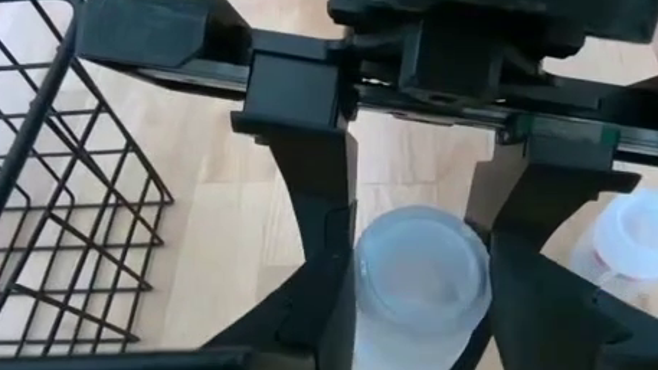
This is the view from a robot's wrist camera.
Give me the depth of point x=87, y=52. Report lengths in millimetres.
114mm
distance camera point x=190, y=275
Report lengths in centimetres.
25.8cm
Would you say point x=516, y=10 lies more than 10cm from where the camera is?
No
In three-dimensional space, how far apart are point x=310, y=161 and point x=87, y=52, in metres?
0.058m
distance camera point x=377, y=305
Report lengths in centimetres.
10.3cm
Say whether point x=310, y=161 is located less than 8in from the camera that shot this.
Yes
